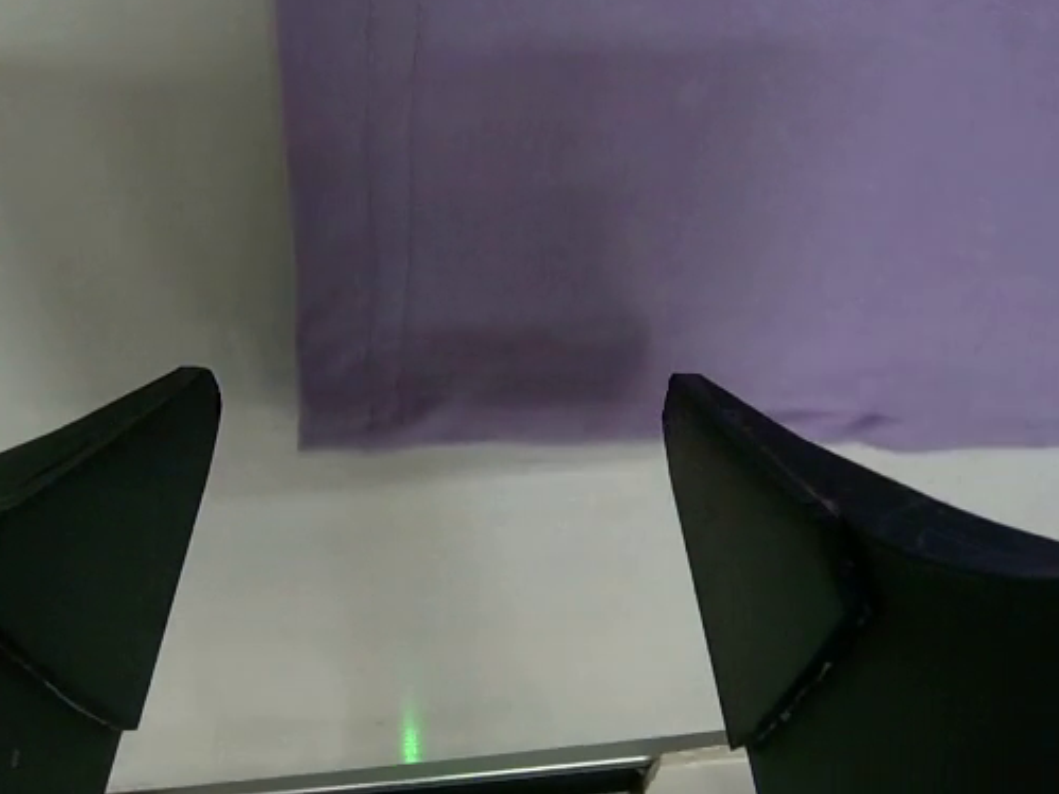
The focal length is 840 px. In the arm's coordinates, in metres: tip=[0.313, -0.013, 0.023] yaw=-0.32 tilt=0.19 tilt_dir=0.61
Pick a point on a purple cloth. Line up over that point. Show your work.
Purple cloth: pixel (748, 81)
Where the gripper would land: (429, 335)
Error right in the picture ≈ 0.050 m
Error up in the picture ≈ 0.051 m
Picture right, in the arm's axes = (cos(yaw), sin(yaw)) = (cos(-0.32), sin(-0.32)) = (0.949, -0.315)
Picture up, in the arm's axes = (-sin(yaw), cos(yaw)) = (0.315, 0.949)
Move = error right × picture right + error up × picture up = 0.050 × (0.949, -0.315) + 0.051 × (0.315, 0.949) = (0.064, 0.033) m
Goal = tip + move = (0.313, -0.013) + (0.064, 0.033) = (0.377, 0.020) m
Length of the move = √(0.064² + 0.033²) = 0.072 m
Lined up already (within 0.02 m)? 0.072 ≥ 0.02, so no
